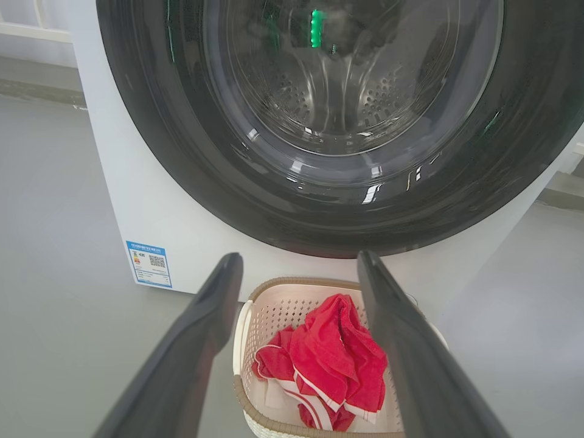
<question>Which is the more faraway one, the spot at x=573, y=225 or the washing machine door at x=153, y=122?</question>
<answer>The farther one is the spot at x=573, y=225.</answer>
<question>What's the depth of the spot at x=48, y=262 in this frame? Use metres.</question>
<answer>Depth: 0.656m.</answer>
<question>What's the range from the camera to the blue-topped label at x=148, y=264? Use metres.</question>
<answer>Roughly 0.580m from the viewpoint.</answer>
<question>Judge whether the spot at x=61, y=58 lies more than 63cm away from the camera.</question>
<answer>yes</answer>
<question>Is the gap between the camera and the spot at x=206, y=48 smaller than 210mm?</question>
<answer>no</answer>
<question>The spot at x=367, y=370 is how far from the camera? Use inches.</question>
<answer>Roughly 16.8in from the viewpoint.</answer>
